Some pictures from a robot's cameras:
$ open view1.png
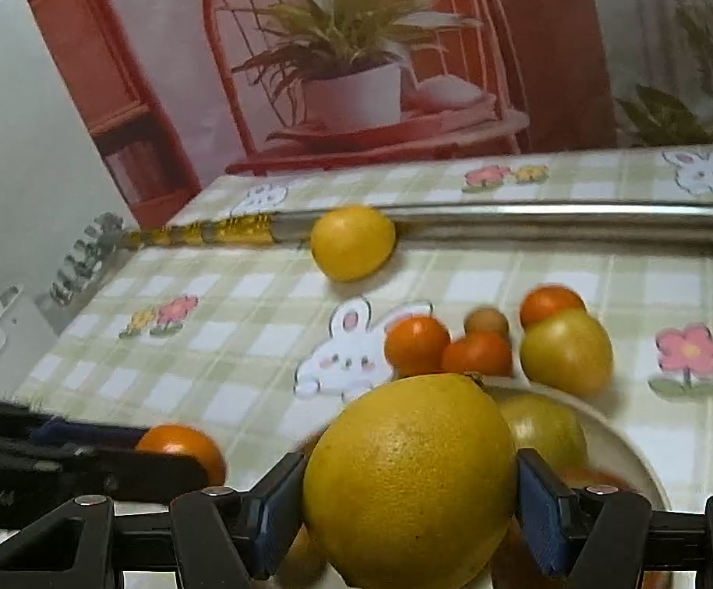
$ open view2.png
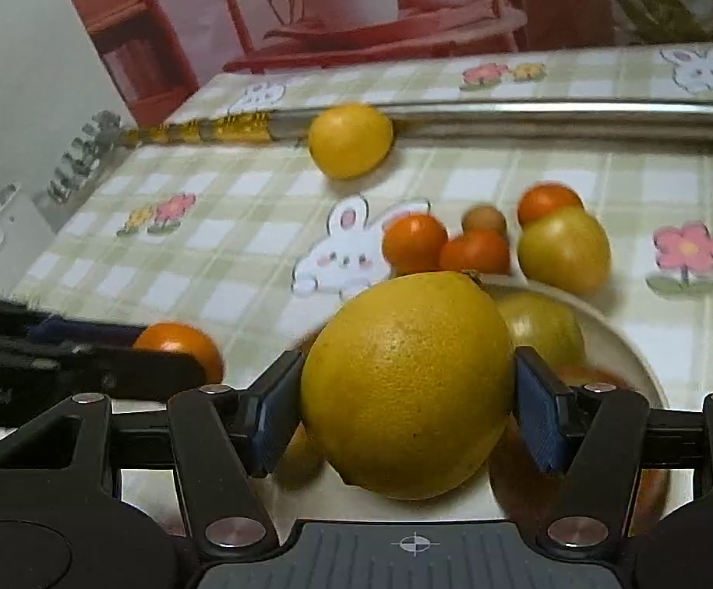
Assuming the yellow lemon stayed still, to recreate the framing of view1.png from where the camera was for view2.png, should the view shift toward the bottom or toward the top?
toward the top
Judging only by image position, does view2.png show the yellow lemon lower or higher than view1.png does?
higher
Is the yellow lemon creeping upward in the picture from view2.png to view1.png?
no
